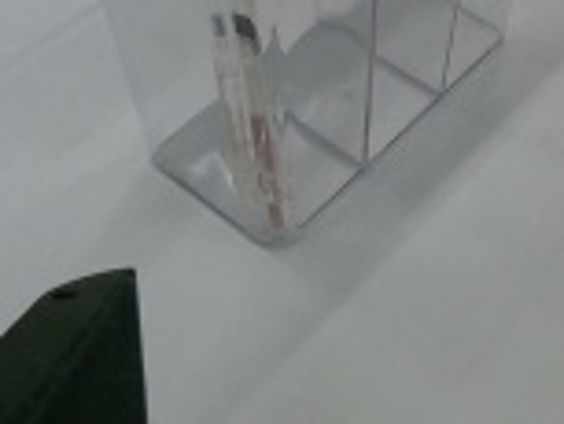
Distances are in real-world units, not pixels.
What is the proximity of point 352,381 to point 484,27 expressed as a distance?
133 mm

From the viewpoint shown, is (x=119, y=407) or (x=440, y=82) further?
(x=440, y=82)

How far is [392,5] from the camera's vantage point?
21.2 centimetres

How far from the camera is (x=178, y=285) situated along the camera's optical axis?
0.241 meters

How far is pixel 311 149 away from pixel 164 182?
0.063 metres

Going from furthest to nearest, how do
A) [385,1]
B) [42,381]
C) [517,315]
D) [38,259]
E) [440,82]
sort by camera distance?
[440,82], [38,259], [517,315], [385,1], [42,381]

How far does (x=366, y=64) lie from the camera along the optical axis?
0.718 feet

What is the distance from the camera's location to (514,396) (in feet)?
0.703

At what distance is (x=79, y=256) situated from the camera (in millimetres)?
250

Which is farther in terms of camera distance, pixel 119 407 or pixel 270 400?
pixel 270 400

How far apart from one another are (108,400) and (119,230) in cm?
17.1

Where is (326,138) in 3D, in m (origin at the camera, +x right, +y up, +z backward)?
(0.013, 0.020, -0.227)

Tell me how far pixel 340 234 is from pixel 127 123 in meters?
0.086

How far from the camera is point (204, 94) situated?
0.684 feet

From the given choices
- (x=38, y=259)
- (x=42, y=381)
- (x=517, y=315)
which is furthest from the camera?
(x=38, y=259)

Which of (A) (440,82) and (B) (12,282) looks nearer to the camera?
(B) (12,282)

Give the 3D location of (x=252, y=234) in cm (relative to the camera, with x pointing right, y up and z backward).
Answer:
(-0.9, -0.7, -24.7)

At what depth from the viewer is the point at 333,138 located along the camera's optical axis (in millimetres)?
231

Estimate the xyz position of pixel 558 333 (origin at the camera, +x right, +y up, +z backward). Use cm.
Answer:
(8.0, -3.5, -22.5)

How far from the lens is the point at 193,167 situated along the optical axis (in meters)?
0.246

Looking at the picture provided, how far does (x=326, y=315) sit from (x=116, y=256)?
68 mm

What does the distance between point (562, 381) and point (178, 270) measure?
0.382 feet

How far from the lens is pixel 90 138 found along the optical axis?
278mm
